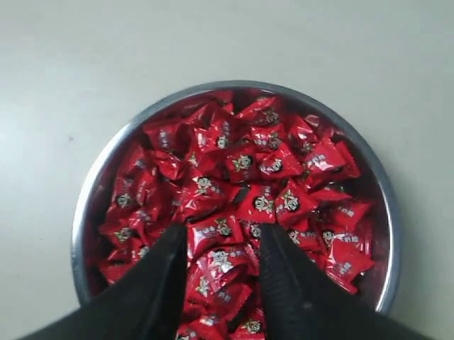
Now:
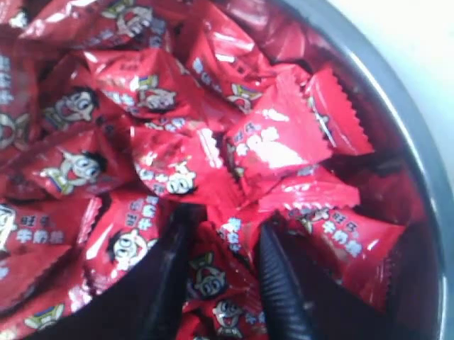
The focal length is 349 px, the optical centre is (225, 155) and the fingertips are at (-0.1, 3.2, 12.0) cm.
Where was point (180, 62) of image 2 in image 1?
[285, 132]
